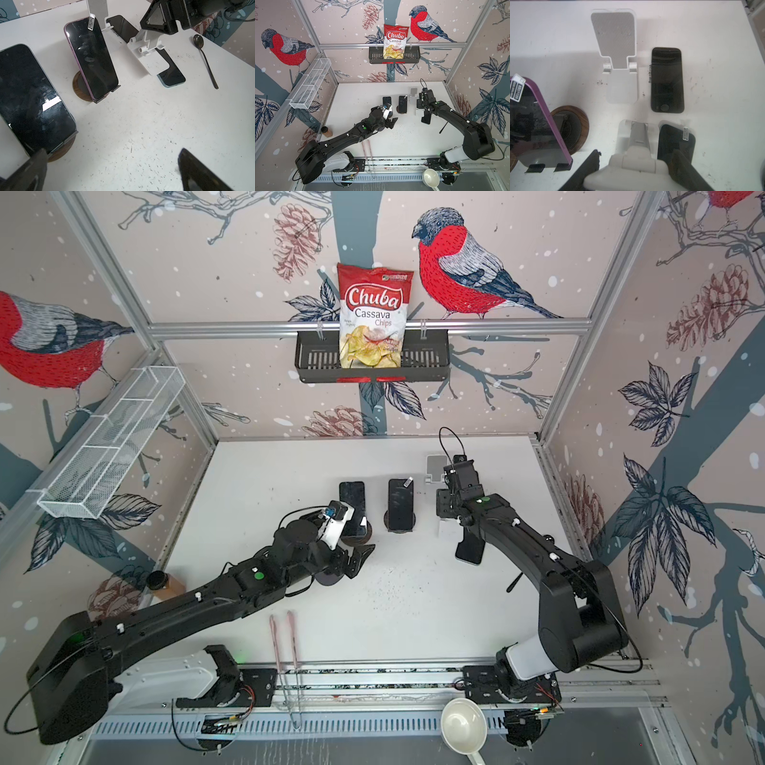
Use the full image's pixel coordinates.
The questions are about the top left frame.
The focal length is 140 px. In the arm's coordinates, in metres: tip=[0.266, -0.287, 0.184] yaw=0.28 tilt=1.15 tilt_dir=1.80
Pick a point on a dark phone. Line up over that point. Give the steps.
Dark phone: at (20, 93)
Where the gripper would land: (97, 178)
Offset right in the image ~ -0.115 m
Offset up in the image ~ 0.081 m
Image right, in the arm's axes = (cos(yaw), sin(yaw)) = (cos(0.28), sin(0.28)) = (0.961, 0.276)
Image up, in the arm's axes = (-sin(yaw), cos(yaw)) = (-0.276, 0.961)
Move = offset right * image right + offset up * image up = -0.115 * (0.961, 0.276) + 0.081 * (-0.276, 0.961) = (-0.133, 0.046) m
Goal = tip + move = (0.266, -0.287) + (-0.133, 0.046) = (0.133, -0.241) m
Distance to move = sqrt((-0.133)**2 + 0.046**2) = 0.141 m
Lined up already (within 0.02 m)? 0.141 >= 0.02, so no
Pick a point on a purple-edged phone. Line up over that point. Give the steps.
Purple-edged phone: at (91, 58)
Where the gripper would land: (97, 178)
Offset right in the image ~ -0.027 m
Offset up in the image ~ 0.172 m
Image right, in the arm's axes = (cos(yaw), sin(yaw)) = (cos(0.28), sin(0.28)) = (0.961, 0.276)
Image up, in the arm's axes = (-sin(yaw), cos(yaw)) = (-0.276, 0.961)
Move = offset right * image right + offset up * image up = -0.027 * (0.961, 0.276) + 0.172 * (-0.276, 0.961) = (-0.073, 0.158) m
Goal = tip + move = (0.266, -0.287) + (-0.073, 0.158) = (0.193, -0.129) m
Distance to move = sqrt((-0.073)**2 + 0.158**2) = 0.174 m
Lined up already (within 0.02 m)? 0.174 >= 0.02, so no
